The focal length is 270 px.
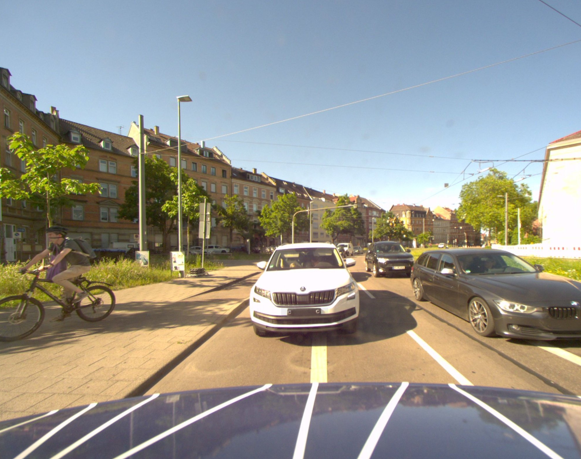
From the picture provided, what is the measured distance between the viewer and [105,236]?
139 feet

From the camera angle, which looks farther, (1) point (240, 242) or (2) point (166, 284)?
(1) point (240, 242)

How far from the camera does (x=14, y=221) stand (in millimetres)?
28749

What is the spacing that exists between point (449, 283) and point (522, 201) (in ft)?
218

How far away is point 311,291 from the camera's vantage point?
4106mm

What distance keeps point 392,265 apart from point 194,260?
14.0 metres

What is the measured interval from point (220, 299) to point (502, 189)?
201ft

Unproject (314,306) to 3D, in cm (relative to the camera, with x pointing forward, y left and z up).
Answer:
(381, -37, -115)

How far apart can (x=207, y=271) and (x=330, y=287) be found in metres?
14.5

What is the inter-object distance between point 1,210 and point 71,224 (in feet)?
45.2

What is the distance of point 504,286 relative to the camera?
4127mm

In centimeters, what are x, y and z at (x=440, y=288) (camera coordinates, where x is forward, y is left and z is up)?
(523, -318, -125)

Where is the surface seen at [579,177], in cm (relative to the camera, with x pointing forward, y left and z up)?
(2663, -3178, 577)

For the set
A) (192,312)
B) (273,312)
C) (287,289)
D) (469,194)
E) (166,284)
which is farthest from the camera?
(469,194)

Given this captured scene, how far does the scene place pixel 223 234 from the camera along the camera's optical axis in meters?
56.6

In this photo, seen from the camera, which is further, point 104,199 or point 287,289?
point 104,199

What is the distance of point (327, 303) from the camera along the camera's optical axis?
152 inches

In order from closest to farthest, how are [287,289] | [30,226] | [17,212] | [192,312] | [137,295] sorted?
[287,289], [192,312], [137,295], [17,212], [30,226]

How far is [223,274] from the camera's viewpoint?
1554 cm

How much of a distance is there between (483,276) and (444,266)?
0.87 metres

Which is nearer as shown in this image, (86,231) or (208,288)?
(208,288)

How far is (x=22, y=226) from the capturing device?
30004 mm

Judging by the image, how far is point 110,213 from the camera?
42924 millimetres
